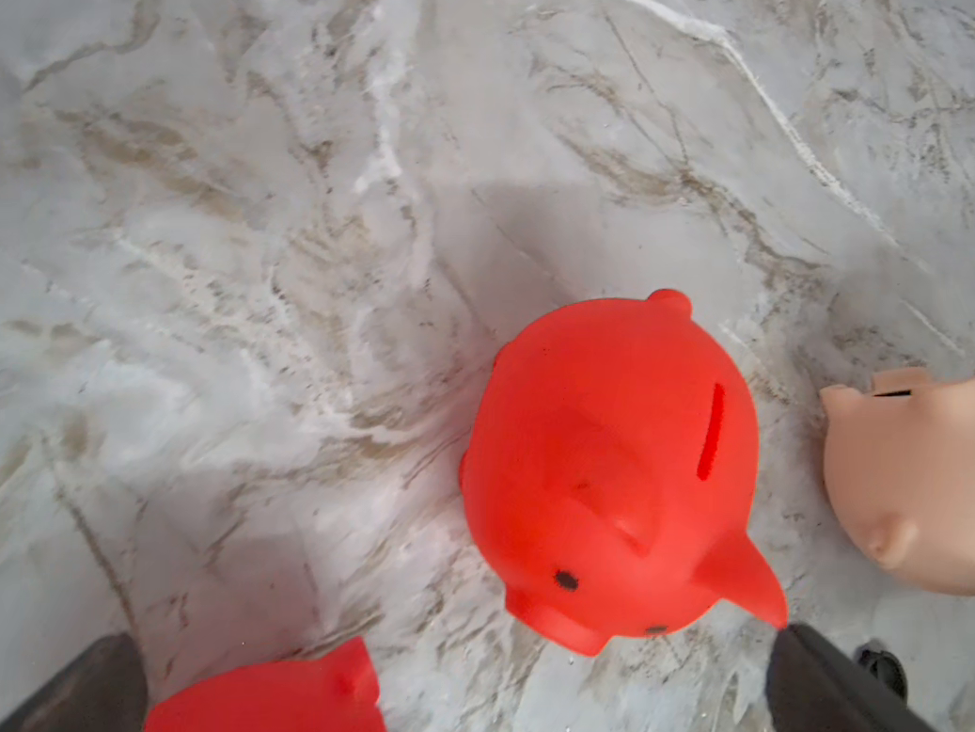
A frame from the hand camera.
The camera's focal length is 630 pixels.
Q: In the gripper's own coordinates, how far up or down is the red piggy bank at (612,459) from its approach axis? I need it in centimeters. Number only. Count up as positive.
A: -3.8
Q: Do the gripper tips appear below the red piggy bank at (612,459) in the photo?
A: yes
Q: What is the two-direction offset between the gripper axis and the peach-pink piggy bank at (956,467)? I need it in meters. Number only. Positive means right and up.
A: [0.223, -0.101]
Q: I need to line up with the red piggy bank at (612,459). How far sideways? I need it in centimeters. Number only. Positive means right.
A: 4.6
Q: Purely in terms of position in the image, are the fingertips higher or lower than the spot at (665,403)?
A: lower
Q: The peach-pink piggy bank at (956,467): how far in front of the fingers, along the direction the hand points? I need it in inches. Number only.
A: 6.3
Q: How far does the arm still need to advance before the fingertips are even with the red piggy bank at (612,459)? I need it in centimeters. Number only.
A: 8.9
